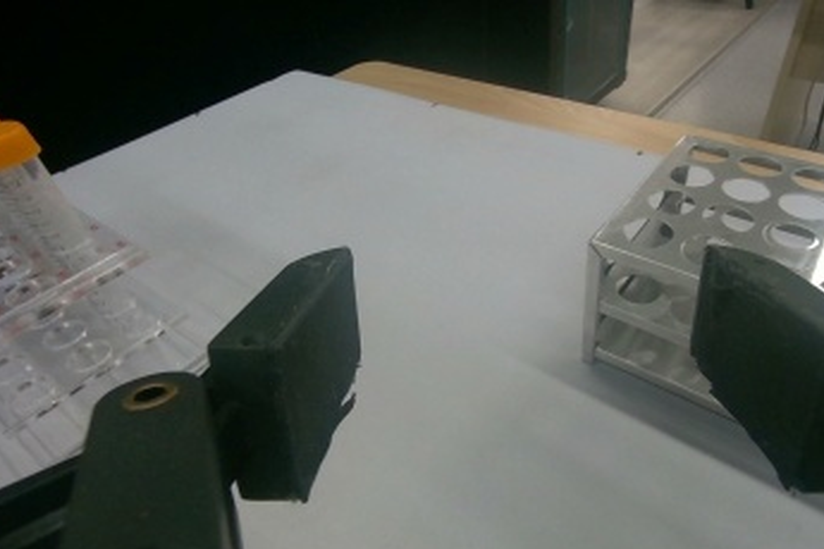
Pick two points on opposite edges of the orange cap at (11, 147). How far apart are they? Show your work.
Real span ≈ 1.8 cm
Edge pixels: (11, 122), (11, 165)
Span in pixels = 165 - 122 = 43 px
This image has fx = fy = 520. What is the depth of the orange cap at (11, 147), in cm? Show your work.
Distance from the camera = focal length * real span / span in pixels = 520 * 1.8 / 43 = 21.8 cm
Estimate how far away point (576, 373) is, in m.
0.245
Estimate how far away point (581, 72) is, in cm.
169.3
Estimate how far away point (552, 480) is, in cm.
20.6
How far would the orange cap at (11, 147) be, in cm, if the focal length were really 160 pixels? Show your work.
Distance from the camera = focal length * real span / span in pixels = 160 * 1.8 / 43 = 6.7 cm
